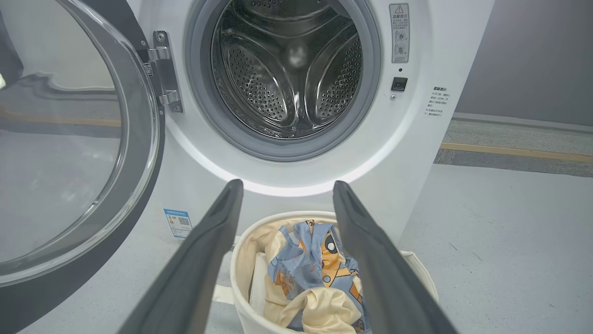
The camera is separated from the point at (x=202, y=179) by 51.1 cm.
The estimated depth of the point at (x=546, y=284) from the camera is 58.4 cm.
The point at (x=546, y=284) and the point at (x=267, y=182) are 81.6 cm apart.
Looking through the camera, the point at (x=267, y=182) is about 51.9 cm away.
